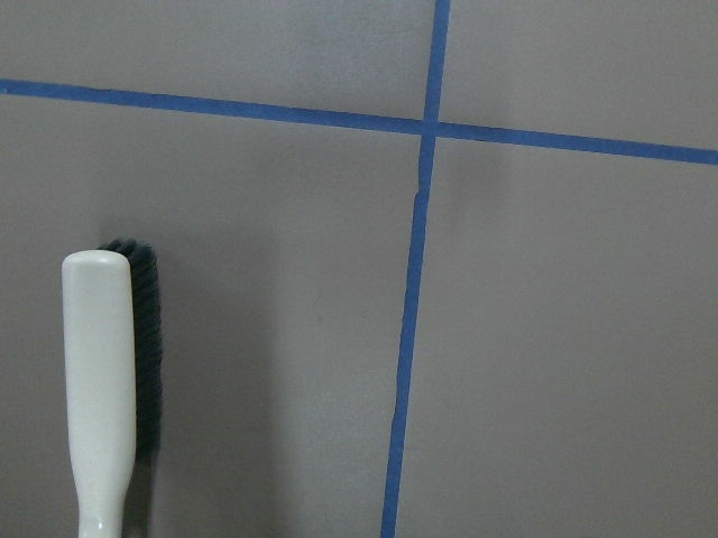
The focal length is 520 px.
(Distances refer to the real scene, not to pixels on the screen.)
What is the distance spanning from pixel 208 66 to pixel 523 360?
0.974 feet

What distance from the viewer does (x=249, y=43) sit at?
1.146 feet

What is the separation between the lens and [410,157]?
0.36m

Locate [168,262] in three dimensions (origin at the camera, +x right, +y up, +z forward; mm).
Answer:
(-131, 3, 356)

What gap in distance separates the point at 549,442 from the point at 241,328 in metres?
0.23

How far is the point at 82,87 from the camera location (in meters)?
0.35

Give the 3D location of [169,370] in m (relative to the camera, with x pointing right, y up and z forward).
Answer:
(-0.132, -0.072, 0.360)

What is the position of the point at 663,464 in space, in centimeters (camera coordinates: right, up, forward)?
(21.9, -14.3, 37.3)

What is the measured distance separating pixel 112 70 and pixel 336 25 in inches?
6.02

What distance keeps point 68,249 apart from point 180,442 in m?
0.15

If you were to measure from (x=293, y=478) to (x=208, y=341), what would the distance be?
0.374 feet

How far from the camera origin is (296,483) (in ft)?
1.20

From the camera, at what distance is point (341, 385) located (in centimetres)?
36.4

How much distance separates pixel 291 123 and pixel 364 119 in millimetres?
50

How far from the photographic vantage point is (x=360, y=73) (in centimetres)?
35.2

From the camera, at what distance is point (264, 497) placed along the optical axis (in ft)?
1.20

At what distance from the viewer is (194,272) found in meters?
0.36

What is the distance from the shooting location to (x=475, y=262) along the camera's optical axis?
1.187ft
